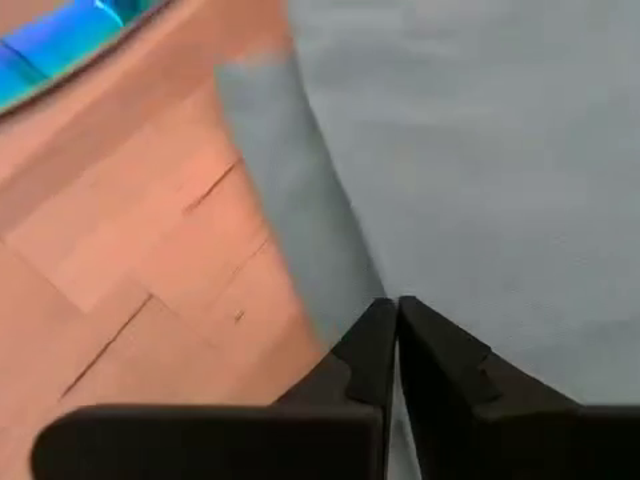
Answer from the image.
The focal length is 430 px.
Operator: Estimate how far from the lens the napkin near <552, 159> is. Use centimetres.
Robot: I'd say 13.6 cm.
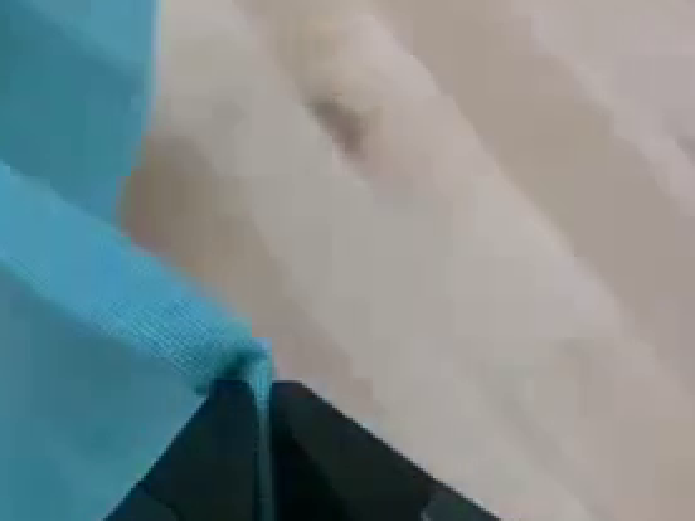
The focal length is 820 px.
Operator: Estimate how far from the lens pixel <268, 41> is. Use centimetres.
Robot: I'd say 32.7 cm.
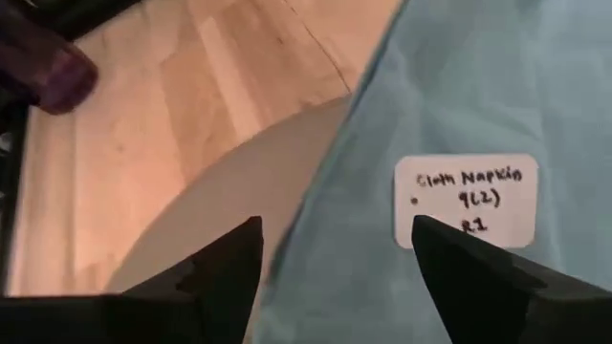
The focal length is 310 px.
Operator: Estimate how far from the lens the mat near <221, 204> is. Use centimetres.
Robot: I'd say 18.6 cm.
